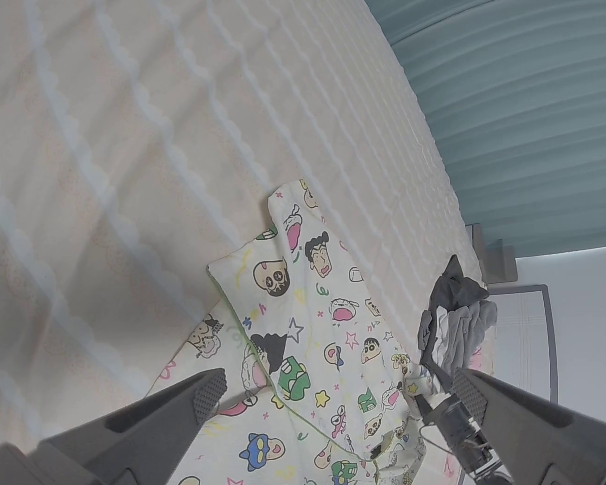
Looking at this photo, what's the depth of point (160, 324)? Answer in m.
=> 0.180 m
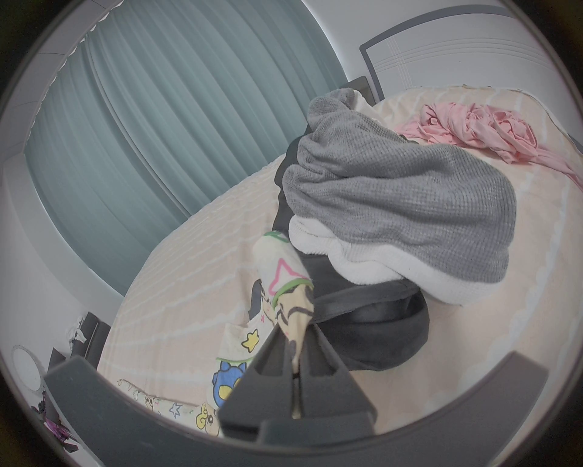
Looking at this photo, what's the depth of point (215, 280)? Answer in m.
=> 0.265 m
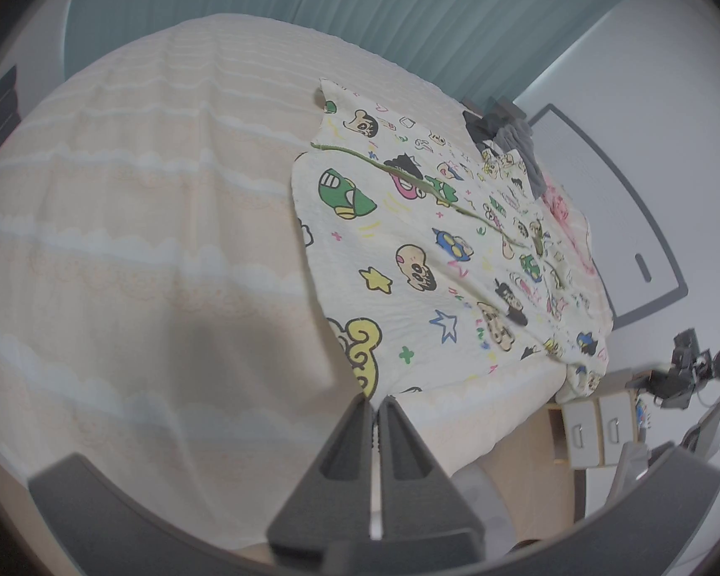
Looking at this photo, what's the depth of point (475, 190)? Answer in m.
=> 0.288 m
